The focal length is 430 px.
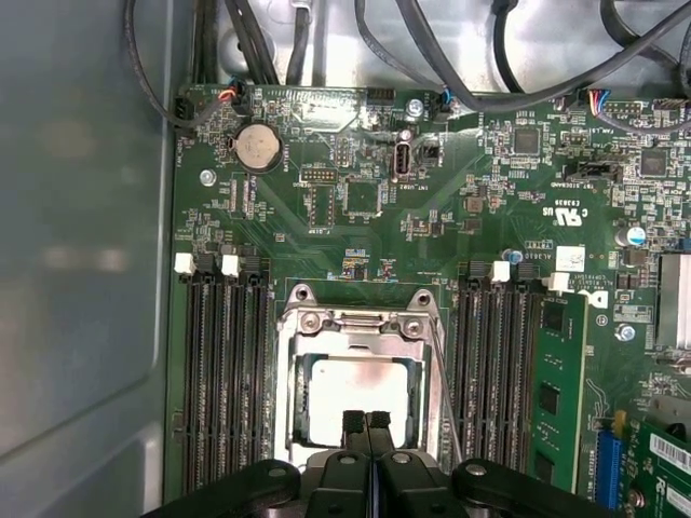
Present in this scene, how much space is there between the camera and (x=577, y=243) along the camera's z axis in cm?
19.5

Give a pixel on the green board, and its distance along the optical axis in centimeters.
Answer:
(356,194), 19.7 centimeters

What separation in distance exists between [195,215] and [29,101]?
0.295 ft

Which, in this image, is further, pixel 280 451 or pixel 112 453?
pixel 280 451

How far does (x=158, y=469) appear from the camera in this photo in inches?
7.88

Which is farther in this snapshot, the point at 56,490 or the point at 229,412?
the point at 229,412

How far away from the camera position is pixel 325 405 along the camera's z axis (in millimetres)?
191

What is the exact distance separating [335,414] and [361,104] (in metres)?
0.141

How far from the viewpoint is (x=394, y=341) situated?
0.625 ft

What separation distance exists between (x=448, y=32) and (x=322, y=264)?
0.129m

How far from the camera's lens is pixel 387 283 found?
0.647 ft

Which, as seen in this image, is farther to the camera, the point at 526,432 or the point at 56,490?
the point at 526,432

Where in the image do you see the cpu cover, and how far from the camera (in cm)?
(289, 368), 19.7 cm

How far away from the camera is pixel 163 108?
0.569ft

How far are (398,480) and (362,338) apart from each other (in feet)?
0.300

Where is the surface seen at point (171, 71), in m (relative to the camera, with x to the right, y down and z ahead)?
(-0.079, -0.088, 0.194)

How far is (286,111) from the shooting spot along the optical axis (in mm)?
198

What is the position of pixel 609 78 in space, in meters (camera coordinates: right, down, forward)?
(0.128, -0.089, 0.203)

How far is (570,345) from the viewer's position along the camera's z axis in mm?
167
